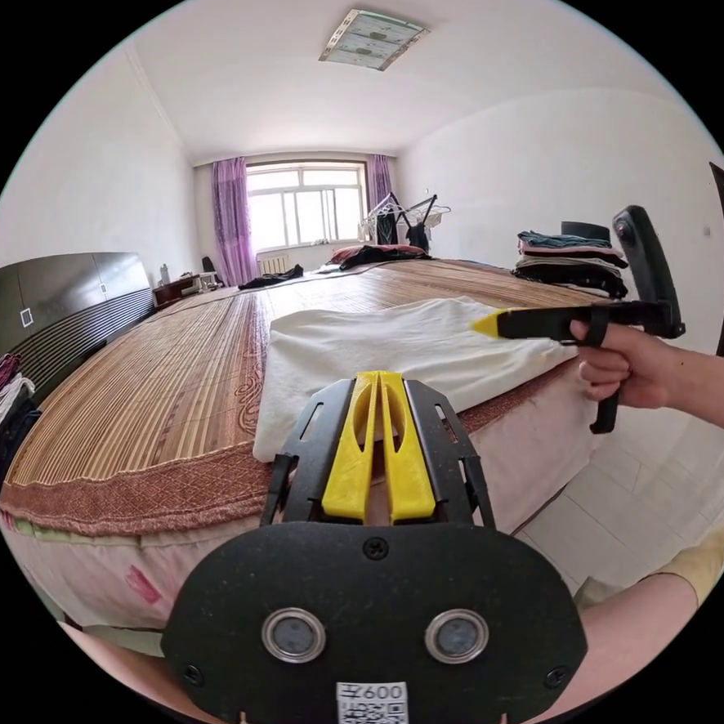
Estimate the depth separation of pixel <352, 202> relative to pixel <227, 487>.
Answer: around 507.3 cm
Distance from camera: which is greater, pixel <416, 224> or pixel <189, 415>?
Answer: pixel <416, 224>
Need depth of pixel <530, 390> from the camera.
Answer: around 28.1 cm
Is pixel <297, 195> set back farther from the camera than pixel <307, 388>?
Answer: yes
